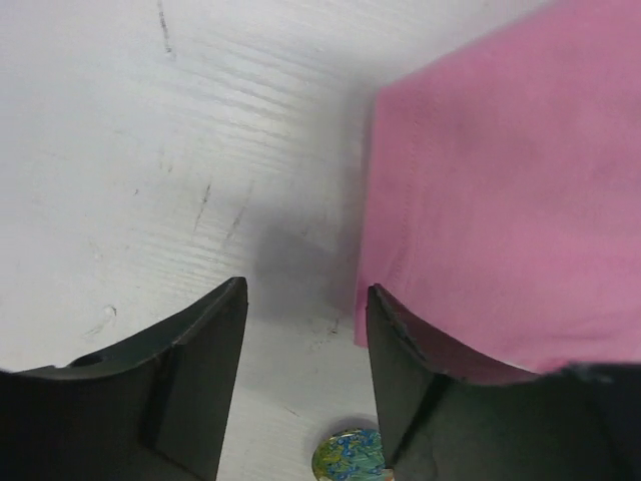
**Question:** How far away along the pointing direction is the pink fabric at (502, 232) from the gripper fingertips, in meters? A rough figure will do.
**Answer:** 0.02 meters

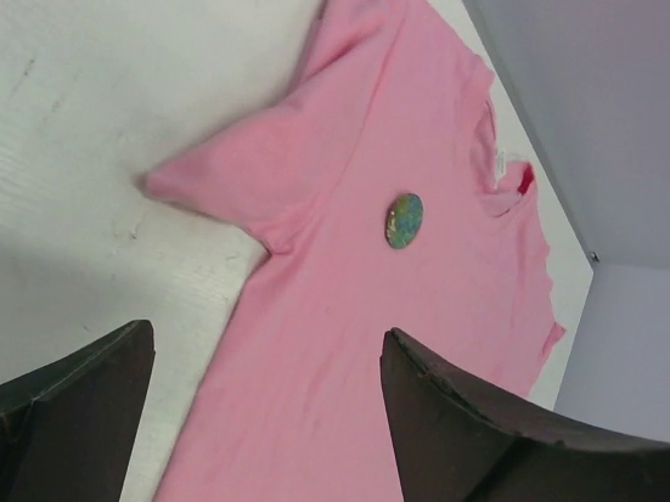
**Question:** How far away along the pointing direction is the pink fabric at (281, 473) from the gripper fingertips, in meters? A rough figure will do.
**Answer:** 0.02 meters

